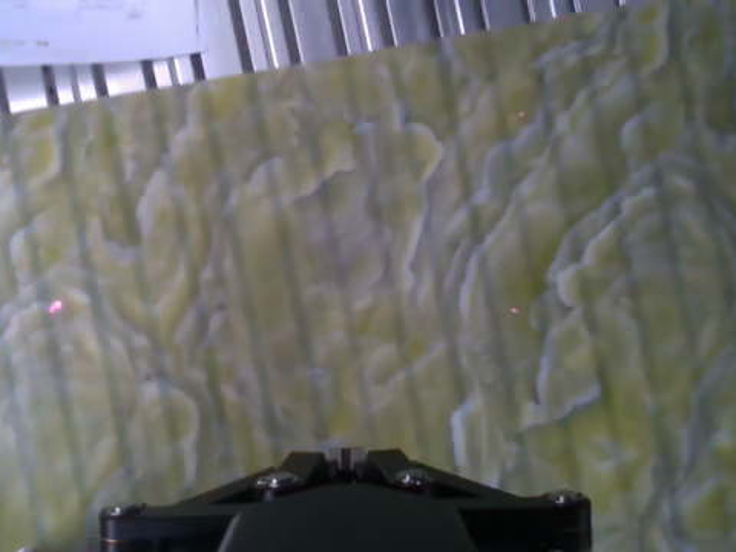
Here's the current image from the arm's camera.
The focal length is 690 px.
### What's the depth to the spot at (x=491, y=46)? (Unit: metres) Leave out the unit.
0.582

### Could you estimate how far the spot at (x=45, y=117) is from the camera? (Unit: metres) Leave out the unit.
0.564

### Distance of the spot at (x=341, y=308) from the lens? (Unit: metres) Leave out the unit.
0.579

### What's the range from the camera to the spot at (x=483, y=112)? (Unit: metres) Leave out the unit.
0.582

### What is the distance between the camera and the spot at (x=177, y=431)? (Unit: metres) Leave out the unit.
0.576

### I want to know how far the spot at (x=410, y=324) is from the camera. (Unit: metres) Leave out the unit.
0.582

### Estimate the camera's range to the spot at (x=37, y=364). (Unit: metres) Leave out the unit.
0.569

